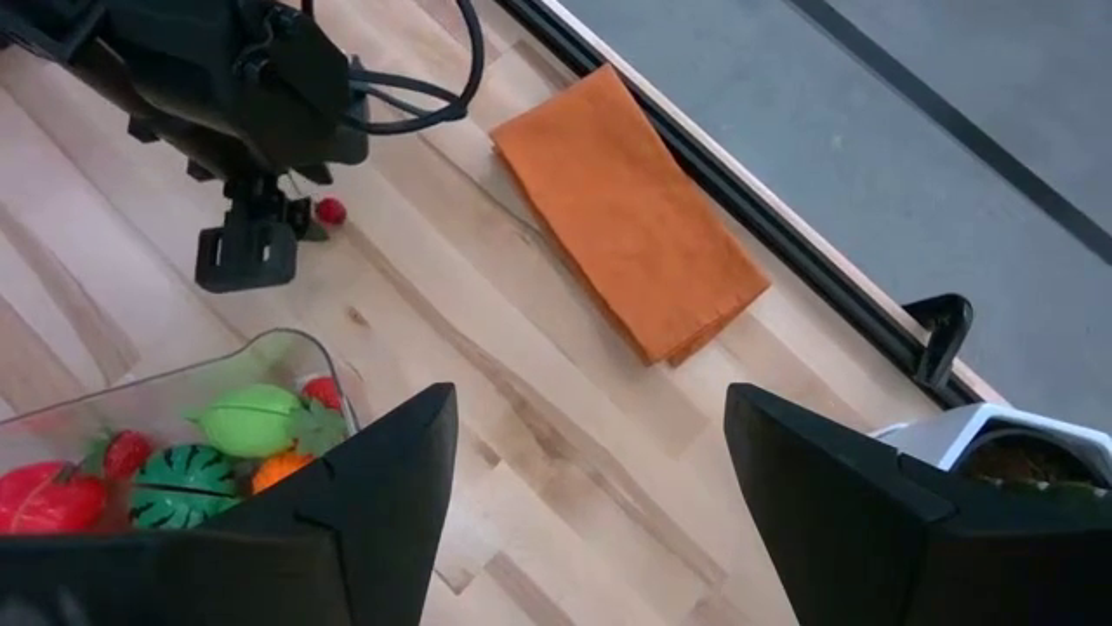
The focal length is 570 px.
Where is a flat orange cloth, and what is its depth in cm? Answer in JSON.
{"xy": [629, 209], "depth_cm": 46.0}
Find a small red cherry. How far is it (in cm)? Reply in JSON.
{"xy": [327, 214], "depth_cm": 44.3}
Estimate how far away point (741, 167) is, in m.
0.477
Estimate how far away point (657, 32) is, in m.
1.522
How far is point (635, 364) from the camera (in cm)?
44.4
